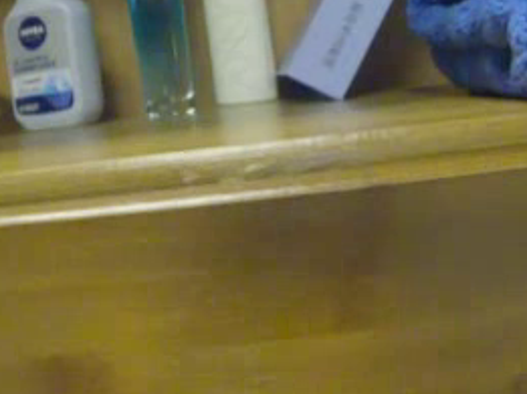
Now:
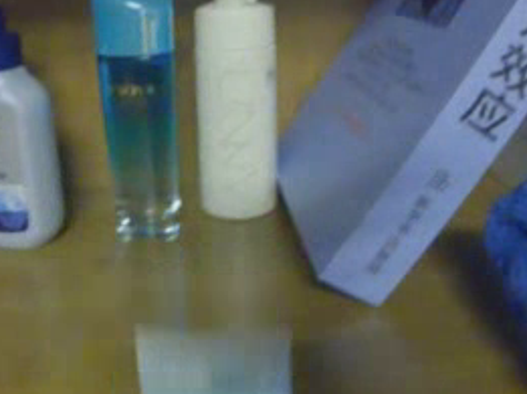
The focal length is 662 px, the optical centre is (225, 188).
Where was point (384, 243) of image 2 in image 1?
[333, 42]
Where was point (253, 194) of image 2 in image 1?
[256, 83]
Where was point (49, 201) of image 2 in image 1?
[90, 84]
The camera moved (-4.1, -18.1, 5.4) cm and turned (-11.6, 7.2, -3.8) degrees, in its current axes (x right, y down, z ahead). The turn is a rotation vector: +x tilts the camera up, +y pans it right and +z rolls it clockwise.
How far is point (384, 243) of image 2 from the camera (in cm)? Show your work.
Match in image 1: (333, 42)
Lens distortion: too large to triangulate
Estimated depth ≈ 27.5 cm
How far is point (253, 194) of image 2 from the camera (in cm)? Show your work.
Match in image 1: (256, 83)
Lens distortion: too large to triangulate
Estimated depth ≈ 38.1 cm
